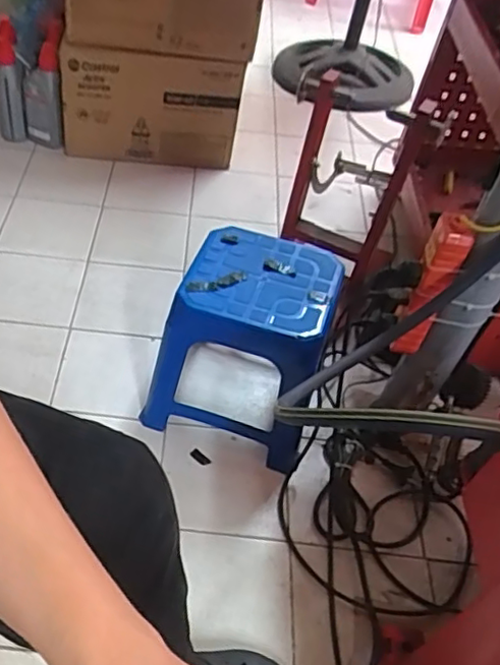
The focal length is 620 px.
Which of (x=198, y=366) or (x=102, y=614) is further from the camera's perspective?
(x=198, y=366)

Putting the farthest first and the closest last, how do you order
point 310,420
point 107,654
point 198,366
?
point 198,366
point 310,420
point 107,654

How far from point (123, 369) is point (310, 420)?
63.8 cm

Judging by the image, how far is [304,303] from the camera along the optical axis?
0.94 metres

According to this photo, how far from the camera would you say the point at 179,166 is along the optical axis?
165.9 cm

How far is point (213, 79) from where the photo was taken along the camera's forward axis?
5.093ft

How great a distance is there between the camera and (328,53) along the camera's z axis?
2.18 meters

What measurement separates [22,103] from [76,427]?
1444 mm

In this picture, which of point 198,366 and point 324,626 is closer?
point 324,626

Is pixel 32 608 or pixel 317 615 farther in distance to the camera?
pixel 317 615

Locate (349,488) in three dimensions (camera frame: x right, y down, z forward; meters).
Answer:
(0.156, 0.256, 1.007)

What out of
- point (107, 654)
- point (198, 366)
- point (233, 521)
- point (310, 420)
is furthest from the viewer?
point (198, 366)

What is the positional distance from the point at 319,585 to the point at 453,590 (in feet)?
0.65

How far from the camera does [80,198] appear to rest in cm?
152.2

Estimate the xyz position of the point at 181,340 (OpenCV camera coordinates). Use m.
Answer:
(-0.104, 0.016, 0.919)

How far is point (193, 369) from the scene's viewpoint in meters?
1.16

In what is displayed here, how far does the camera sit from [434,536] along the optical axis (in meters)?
0.97

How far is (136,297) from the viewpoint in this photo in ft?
4.16

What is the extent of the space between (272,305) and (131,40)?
871 mm

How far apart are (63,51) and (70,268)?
1.756ft

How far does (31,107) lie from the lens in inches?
62.99

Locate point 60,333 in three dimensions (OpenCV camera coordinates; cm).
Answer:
(-36.6, 0.4, 117.1)

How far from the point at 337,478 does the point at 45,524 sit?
0.78m
